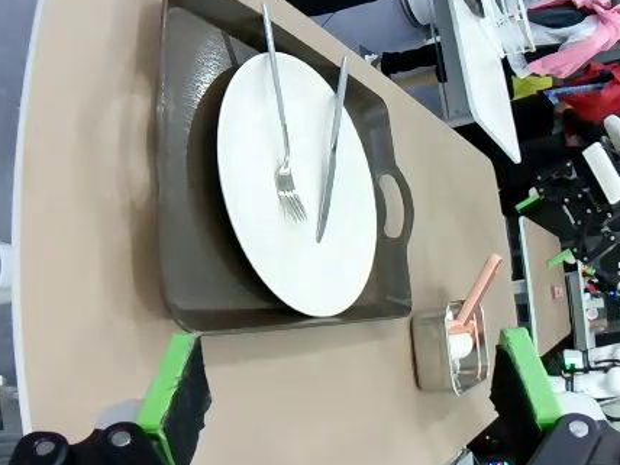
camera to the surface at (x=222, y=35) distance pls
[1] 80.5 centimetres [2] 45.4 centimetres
[2] 45.4 centimetres

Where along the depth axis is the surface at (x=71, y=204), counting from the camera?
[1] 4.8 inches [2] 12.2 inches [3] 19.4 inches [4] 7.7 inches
[2] 12.2 inches

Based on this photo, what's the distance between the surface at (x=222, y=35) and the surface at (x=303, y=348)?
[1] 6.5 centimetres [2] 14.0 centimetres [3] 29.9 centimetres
[3] 29.9 centimetres

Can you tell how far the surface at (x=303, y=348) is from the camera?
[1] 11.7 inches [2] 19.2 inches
[2] 19.2 inches

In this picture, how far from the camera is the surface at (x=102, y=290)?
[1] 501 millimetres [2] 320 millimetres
[2] 320 millimetres

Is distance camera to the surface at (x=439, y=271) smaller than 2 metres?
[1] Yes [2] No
[1] Yes

